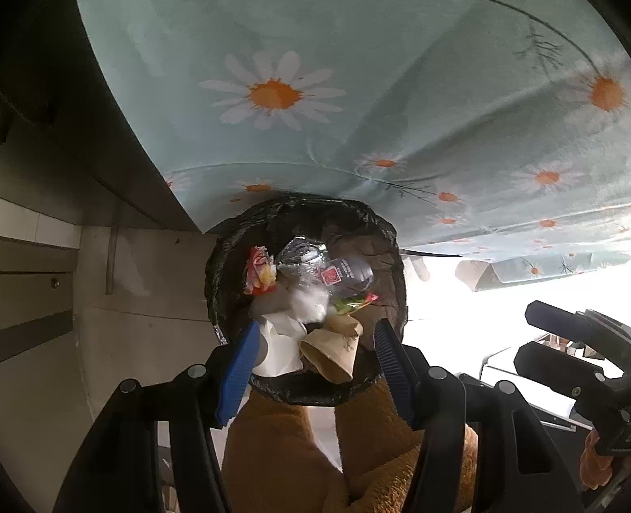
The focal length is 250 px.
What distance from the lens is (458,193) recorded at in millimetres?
185

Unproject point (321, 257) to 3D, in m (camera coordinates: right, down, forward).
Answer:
(0.009, 0.001, 0.343)

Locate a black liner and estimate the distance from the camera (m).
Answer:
[222, 275], 0.235 m

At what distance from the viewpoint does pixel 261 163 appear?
17.3 cm

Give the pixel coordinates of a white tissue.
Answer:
(280, 347)

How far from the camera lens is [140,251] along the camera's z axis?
2.079ft

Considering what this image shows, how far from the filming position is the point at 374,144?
0.464 feet

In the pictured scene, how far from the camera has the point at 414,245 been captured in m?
0.423

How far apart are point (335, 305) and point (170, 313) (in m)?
0.590

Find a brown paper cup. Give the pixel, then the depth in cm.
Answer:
(334, 357), 27.1 cm

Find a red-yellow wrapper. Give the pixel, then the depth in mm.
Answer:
(259, 271), 313 mm

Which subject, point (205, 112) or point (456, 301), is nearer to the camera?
point (205, 112)

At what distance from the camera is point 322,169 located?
19.1cm

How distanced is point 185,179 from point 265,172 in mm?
67

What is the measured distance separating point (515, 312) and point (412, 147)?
1.759 m

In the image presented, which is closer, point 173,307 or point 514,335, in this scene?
point 173,307

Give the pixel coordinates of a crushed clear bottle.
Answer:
[345,271]

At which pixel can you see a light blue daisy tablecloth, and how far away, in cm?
(359, 114), 10.9 cm

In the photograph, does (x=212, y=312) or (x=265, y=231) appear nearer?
(x=212, y=312)

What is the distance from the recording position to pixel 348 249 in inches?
13.32

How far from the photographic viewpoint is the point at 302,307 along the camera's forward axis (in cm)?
31.1

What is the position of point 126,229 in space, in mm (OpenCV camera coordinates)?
(-597, -88, 619)

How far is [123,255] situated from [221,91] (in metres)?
0.773
